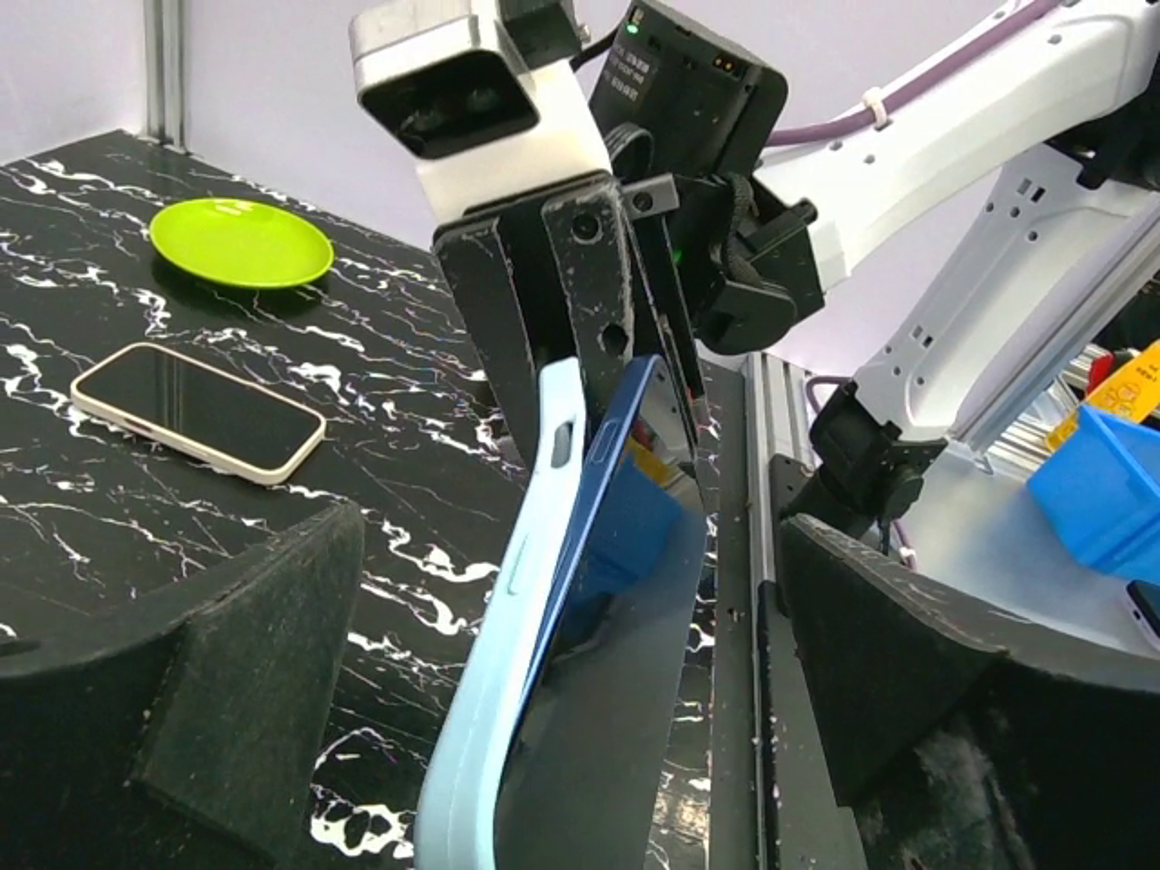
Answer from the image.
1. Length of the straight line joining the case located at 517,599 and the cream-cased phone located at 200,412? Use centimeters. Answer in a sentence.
distance from the case located at 517,599 to the cream-cased phone located at 200,412 is roughly 43.7 cm
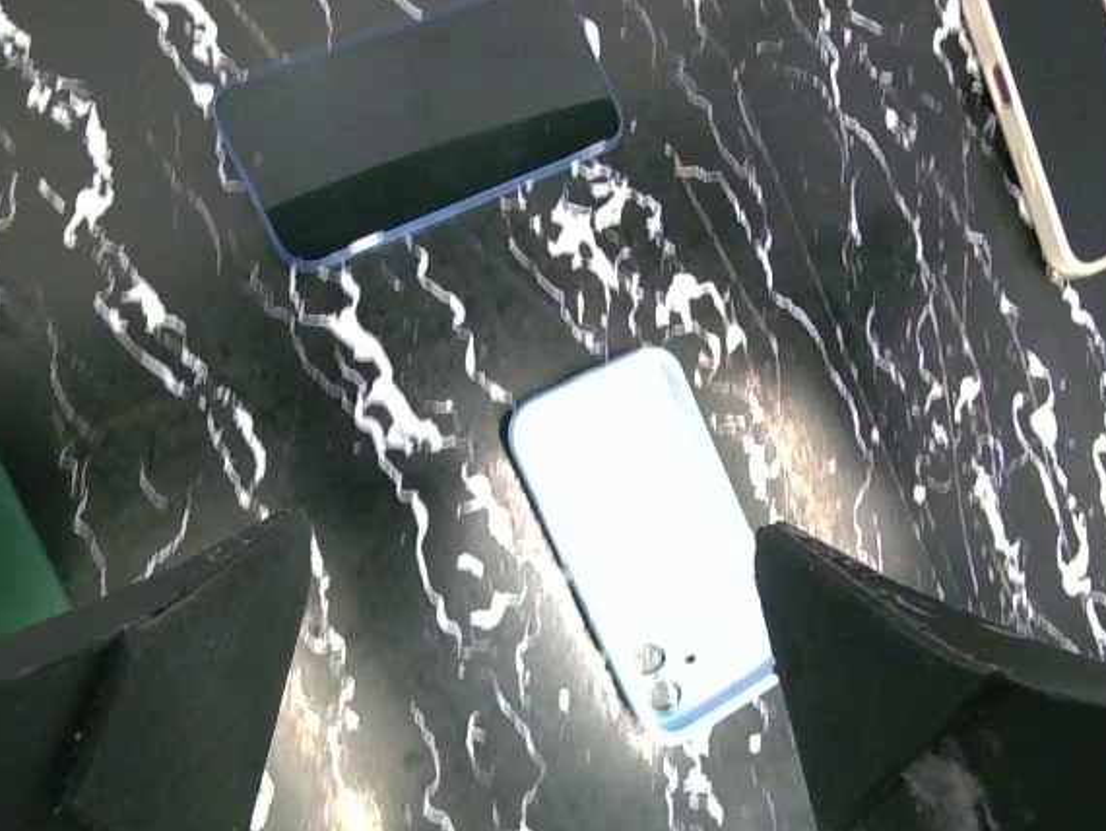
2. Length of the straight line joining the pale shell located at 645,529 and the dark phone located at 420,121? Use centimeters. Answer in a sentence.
distance from the pale shell located at 645,529 to the dark phone located at 420,121 is roughly 18.3 cm
